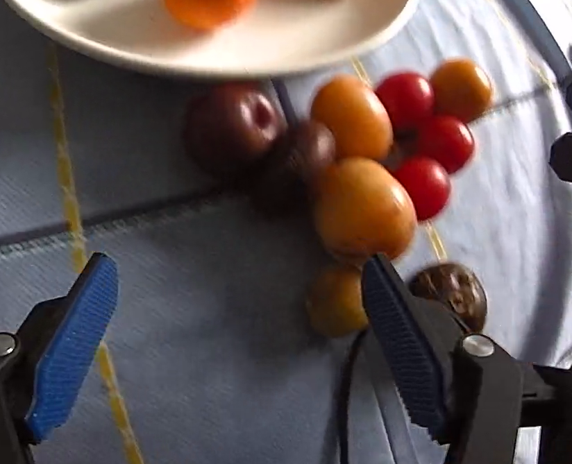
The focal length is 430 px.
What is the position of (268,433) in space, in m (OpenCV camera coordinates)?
(-0.005, 0.083, 0.161)

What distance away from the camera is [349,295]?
162 mm

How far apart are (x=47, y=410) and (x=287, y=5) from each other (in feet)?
0.713

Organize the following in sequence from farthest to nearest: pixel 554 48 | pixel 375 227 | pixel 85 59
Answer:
1. pixel 554 48
2. pixel 85 59
3. pixel 375 227

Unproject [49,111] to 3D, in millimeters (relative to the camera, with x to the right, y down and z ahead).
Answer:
(-109, -53, 169)

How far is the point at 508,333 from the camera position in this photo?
0.659ft

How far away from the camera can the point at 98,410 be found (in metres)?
0.146

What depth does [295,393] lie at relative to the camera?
0.552 feet

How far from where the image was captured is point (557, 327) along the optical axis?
0.208m

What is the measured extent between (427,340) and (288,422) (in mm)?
100

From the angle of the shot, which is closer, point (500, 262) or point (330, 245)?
point (330, 245)

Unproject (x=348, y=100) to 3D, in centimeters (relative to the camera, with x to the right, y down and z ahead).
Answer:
(2.7, -5.4, 17.1)

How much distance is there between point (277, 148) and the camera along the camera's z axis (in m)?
0.157

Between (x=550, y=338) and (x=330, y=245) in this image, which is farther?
(x=550, y=338)

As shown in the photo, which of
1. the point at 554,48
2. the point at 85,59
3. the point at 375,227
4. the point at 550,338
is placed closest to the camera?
the point at 375,227

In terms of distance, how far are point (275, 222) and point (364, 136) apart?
5.2 centimetres

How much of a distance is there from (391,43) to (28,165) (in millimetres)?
210

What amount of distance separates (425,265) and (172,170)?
126 millimetres

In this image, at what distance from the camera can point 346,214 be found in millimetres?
155

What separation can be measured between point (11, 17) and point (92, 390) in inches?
7.61

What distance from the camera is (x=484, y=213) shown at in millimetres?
216

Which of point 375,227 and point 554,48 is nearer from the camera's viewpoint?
point 375,227

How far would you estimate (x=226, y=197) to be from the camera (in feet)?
0.597
